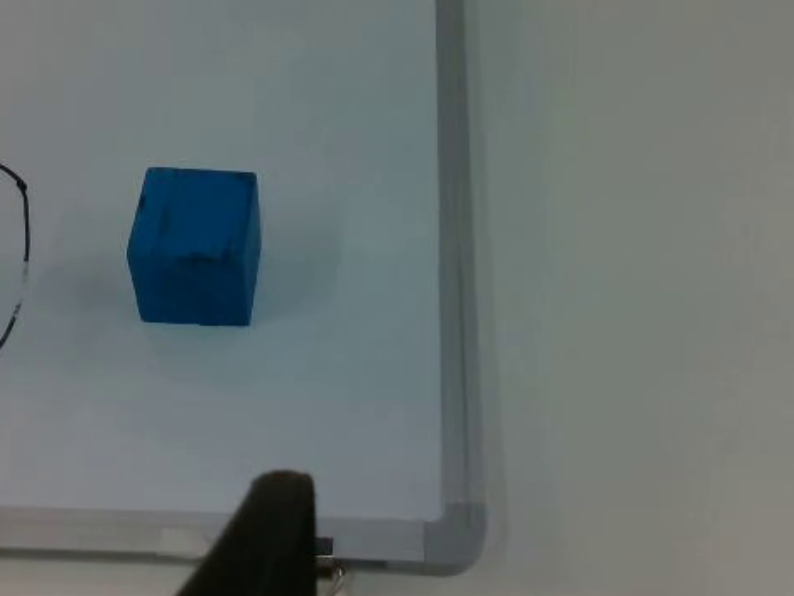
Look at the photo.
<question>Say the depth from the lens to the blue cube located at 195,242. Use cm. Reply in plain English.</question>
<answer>The range from the camera to the blue cube located at 195,242 is 42.7 centimeters.</answer>
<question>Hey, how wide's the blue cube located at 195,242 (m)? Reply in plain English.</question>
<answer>The real width of the blue cube located at 195,242 is roughly 0.057 meters.</answer>
